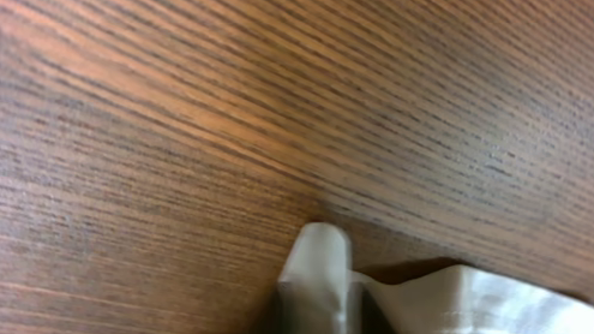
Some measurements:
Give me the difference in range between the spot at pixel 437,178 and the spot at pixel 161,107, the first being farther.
2.1 centimetres.

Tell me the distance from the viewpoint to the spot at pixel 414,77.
10.4 centimetres.

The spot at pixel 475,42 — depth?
10.3 centimetres.

